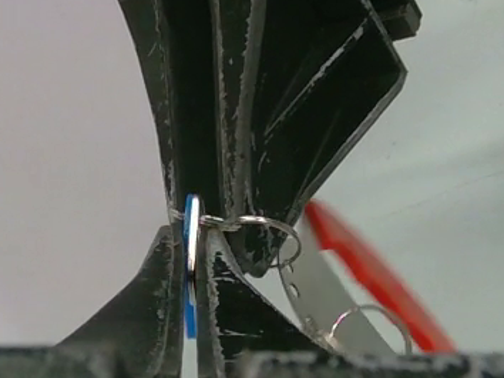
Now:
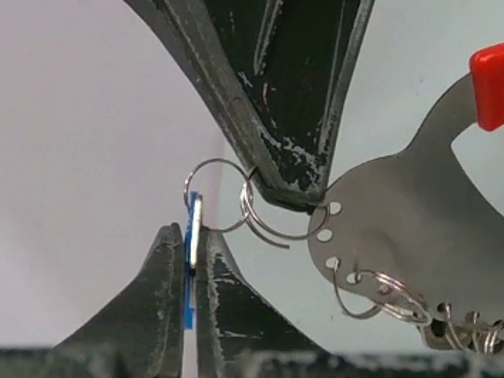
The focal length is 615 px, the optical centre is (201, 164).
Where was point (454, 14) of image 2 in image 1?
[432, 84]
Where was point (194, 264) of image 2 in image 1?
on the gripper
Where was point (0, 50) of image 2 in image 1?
out of view
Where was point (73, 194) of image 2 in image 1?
[28, 215]
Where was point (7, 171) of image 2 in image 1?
out of view
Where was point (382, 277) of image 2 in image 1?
out of view
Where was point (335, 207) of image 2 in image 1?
moved
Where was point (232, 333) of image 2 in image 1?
on the gripper
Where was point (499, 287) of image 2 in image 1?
out of view
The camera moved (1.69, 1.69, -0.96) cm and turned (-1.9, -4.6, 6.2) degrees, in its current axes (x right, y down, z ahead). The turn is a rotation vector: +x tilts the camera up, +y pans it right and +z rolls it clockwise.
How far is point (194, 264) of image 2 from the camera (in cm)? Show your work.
Match in image 1: it moves with the camera, so can't triangulate
Depth by eye ~ 11.7 cm
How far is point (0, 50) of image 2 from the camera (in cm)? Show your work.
Match in image 1: out of view, so can't triangulate
Depth by eye ~ 74.1 cm
